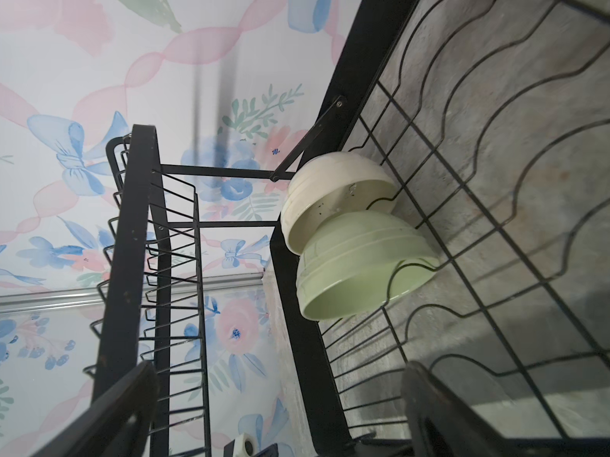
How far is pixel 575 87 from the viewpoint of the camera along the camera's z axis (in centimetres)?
16.0

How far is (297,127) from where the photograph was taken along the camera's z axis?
416 mm

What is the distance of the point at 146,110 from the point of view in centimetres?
33.3

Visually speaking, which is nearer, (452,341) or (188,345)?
(452,341)

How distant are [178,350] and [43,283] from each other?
0.34m

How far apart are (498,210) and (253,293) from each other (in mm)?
677

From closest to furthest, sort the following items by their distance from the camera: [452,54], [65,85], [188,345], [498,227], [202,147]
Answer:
[498,227], [452,54], [65,85], [202,147], [188,345]

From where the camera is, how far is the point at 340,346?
39.6 centimetres

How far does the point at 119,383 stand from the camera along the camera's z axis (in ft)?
0.22

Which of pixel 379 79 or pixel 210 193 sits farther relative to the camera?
pixel 210 193

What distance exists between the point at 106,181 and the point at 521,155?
511mm

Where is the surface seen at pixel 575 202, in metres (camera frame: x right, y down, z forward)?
(0.152, -0.014, 0.162)

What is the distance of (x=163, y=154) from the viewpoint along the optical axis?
1.270ft

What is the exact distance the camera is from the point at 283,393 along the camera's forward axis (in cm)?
65.6

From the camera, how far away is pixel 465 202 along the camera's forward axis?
218 millimetres

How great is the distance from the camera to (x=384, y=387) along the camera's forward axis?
311 millimetres

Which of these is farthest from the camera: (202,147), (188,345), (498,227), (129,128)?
(188,345)

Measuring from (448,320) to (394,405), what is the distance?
125 millimetres

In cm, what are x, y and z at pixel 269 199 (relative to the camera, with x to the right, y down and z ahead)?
(-7.5, -5.6, 52.9)

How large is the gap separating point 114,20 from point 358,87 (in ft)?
0.87

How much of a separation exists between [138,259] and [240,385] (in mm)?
598

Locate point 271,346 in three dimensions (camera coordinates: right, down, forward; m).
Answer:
(-0.095, 0.305, 0.713)

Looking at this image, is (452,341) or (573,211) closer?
(573,211)
